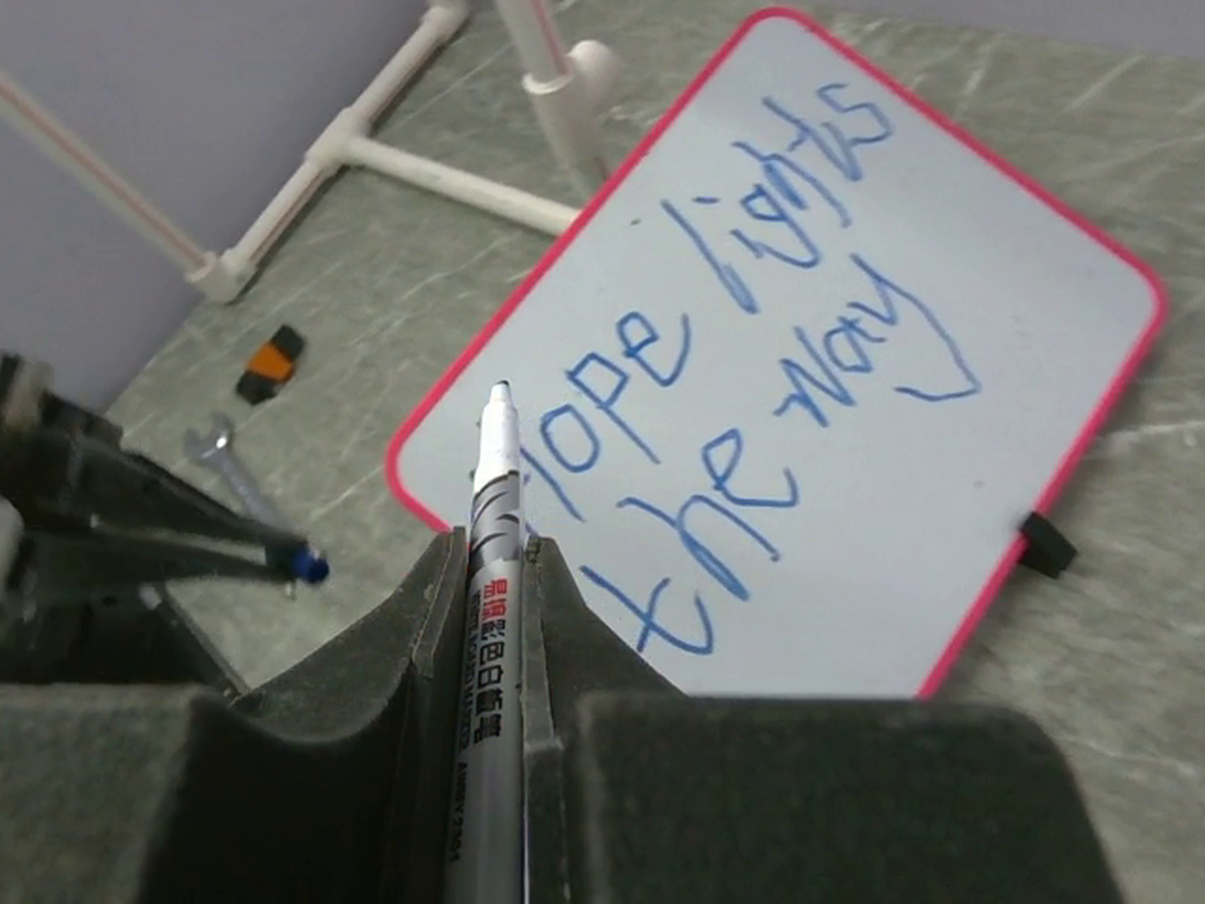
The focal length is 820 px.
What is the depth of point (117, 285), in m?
0.783
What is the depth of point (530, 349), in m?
0.407
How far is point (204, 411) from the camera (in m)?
0.741
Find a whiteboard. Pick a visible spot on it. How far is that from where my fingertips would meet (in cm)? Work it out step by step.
Where the fingertips would meet: pixel (499, 551), depth ≈ 14.9 cm
Whiteboard: pixel (818, 339), depth ≈ 41.9 cm
Ahead = object depth - fingertip depth = 41.9 - 14.9 = 27.0 cm
Right of the fingertips ≈ 15.3 cm
Down from the fingertips ≈ -7.4 cm
Distance = sqrt(ahead^2 + right^2 + down^2) = sqrt(27.0^2 + 15.3^2 + (-7.4)^2) = 31.9 cm
